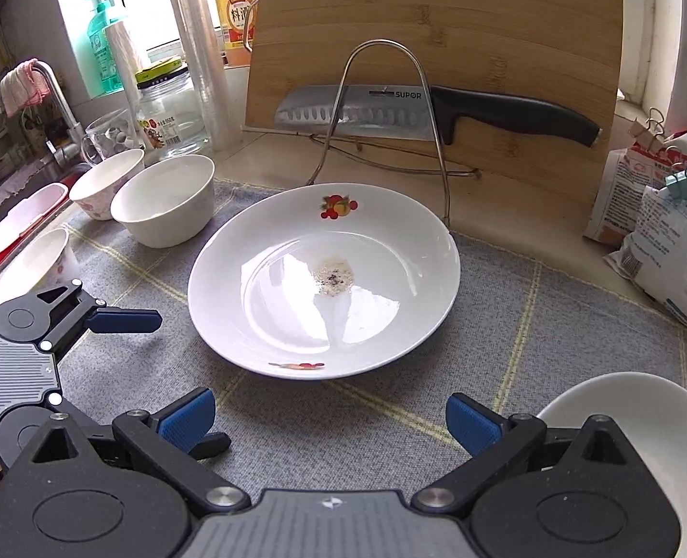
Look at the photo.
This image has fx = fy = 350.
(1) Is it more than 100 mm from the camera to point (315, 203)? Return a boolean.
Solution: True
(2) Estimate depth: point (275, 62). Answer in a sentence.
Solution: I'd estimate 322 mm.
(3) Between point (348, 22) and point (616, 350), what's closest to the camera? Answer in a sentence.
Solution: Point (616, 350) is nearer.
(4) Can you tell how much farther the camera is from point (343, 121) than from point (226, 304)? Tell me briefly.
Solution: Something like 70 mm.
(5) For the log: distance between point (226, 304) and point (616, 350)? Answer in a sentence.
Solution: That's roughly 276 mm.
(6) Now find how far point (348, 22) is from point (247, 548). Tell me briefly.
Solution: About 360 mm apart.
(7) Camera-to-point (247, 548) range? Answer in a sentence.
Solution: I'd estimate 40 mm.
